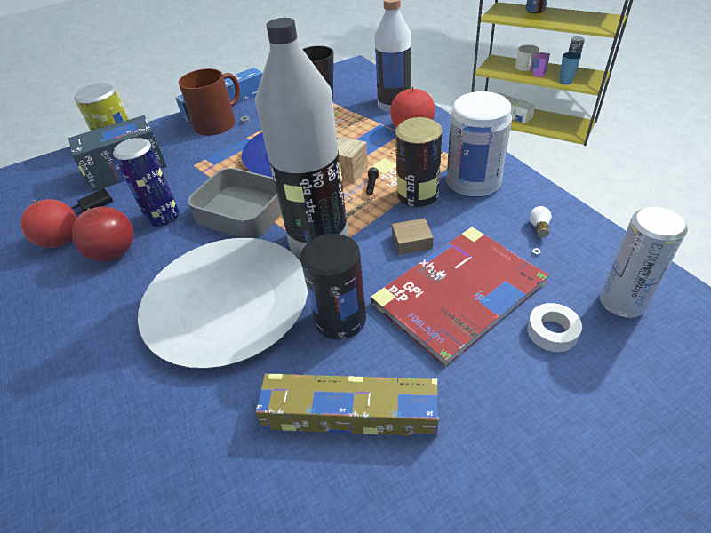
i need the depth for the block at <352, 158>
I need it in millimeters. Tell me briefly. Looks like 797 mm.
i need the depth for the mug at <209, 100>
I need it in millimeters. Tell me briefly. Looks like 930 mm.
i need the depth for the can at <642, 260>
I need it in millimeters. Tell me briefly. Looks like 533 mm.
